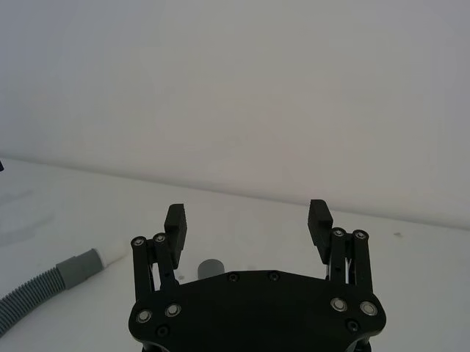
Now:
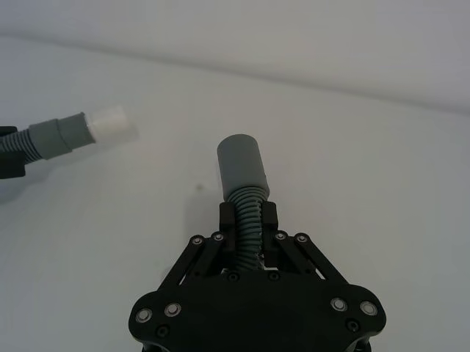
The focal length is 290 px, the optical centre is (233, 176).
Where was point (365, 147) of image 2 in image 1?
[309, 260]
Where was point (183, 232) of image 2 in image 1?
hidden
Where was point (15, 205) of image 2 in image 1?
[38, 316]
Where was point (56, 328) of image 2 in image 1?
out of view
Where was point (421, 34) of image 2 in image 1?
[339, 177]
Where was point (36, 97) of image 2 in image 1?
[55, 225]
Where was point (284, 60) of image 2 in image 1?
[248, 193]
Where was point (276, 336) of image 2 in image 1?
on the gripper
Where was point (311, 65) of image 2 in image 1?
[268, 197]
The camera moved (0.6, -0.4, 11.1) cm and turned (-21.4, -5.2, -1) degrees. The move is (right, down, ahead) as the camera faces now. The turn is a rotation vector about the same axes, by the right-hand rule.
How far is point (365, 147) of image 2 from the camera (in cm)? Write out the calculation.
In image 1: (309, 260)
Lens distortion: small
With the camera's turn undone = (309, 260) rotated by (21.4, 5.2, 1) degrees = (334, 152)
Shift in x = 334 − 365 = -31 px
Pixels from centre = 334 − 233 = 101 px
Depth = (focal length × move right − pixels from centre × move ahead) ÷ shift = (290 × 0.6 − 101 × 11.1) ÷ (-31) = (174 − 1121.1) ÷ (-31) = -947.1 ÷ (-31) = 30.6 cm
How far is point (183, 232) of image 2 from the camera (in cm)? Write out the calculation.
In image 1: hidden, so can't triangulate
Estimated depth ≈ 23.0 cm
